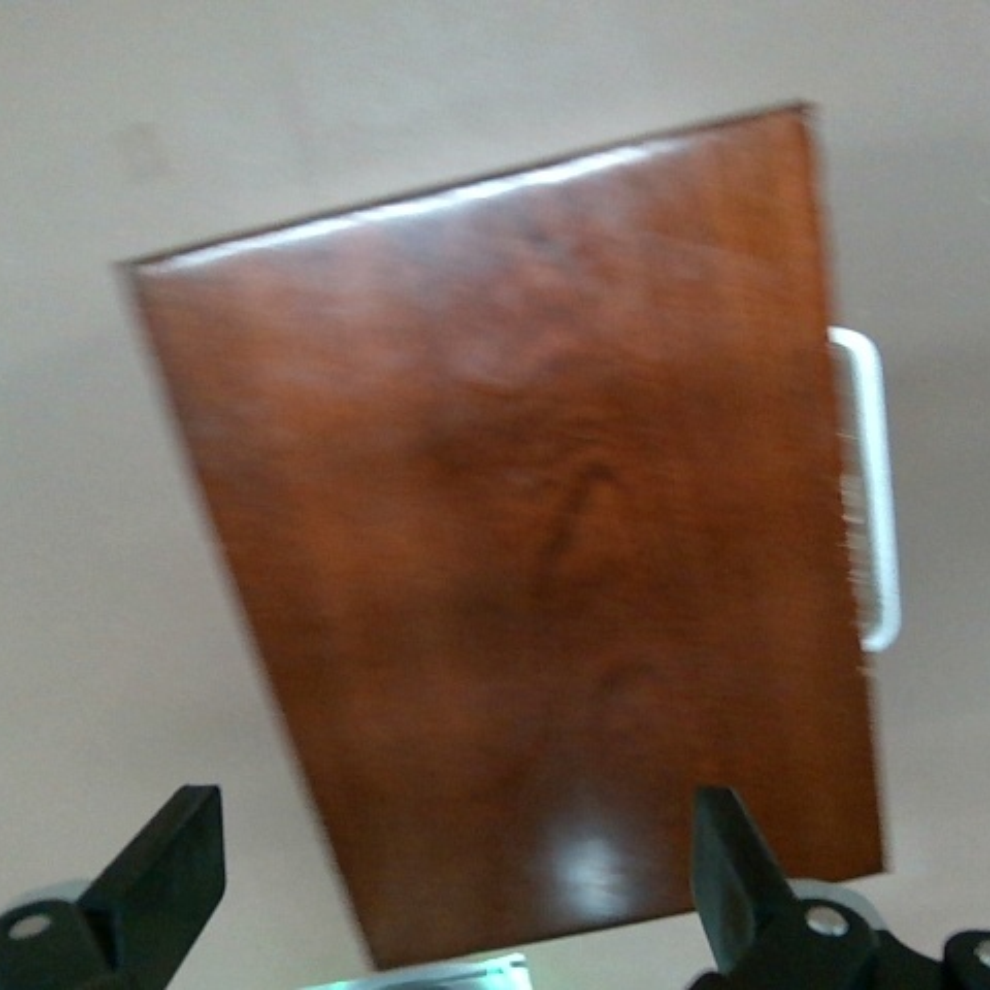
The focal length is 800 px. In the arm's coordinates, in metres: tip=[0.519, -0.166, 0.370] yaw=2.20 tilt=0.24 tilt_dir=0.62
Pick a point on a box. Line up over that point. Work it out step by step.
Box: at (522, 537)
Going straight down, the gripper lands at: (482, 527)
Offset right in the image ≈ 0.016 m
Offset up in the image ≈ -0.004 m
Image right, in the arm's axes = (cos(yaw), sin(yaw)) = (cos(2.20), sin(2.20)) = (-0.589, 0.808)
Image up, in the arm's axes = (-sin(yaw), cos(yaw)) = (-0.808, -0.589)
Move = offset right × image right + offset up × image up = 0.016 × (-0.589, 0.808) + (-0.004) × (-0.808, -0.589) = (-0.006, 0.015) m
Target = tip + move = (0.519, -0.166) + (-0.006, 0.015) = (0.513, -0.151) m
Length of the move = √((-0.006)² + 0.015²) = 0.016 m
Lined up before moving (within 0.02 m)? 0.016 < 0.02, so yes
